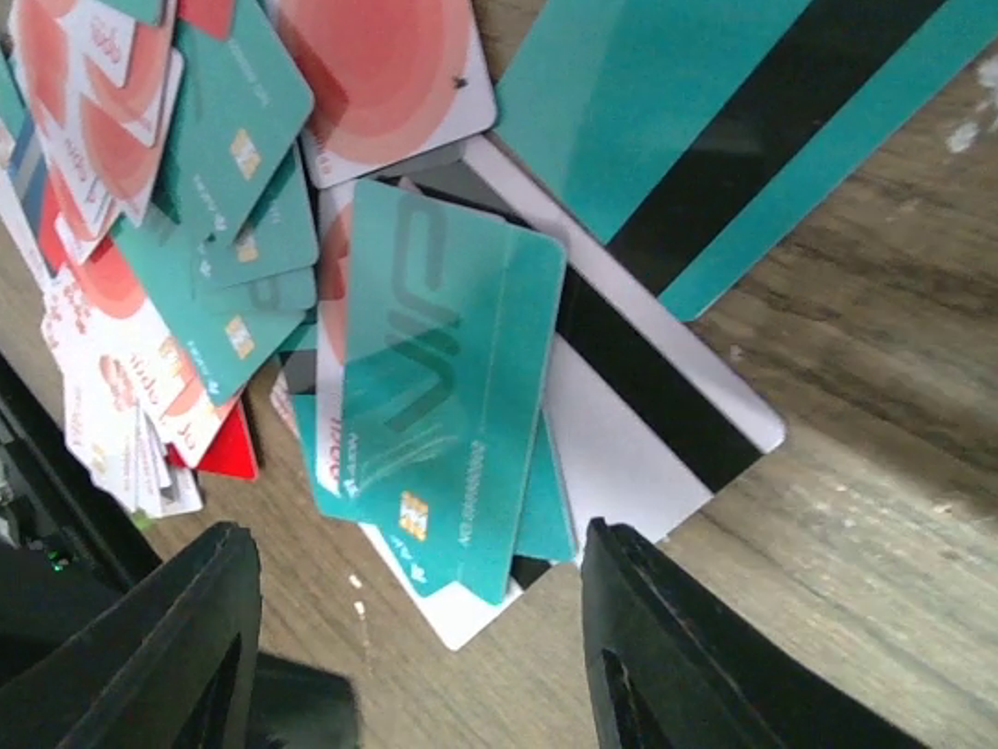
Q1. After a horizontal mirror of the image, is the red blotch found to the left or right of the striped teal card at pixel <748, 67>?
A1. right

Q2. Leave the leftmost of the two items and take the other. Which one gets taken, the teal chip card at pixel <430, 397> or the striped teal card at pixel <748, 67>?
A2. the striped teal card

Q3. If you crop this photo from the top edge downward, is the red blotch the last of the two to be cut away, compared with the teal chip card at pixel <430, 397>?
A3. no

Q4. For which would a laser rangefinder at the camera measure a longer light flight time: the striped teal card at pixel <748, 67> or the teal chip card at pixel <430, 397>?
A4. the teal chip card

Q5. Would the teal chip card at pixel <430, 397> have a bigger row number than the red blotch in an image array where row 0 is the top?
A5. yes

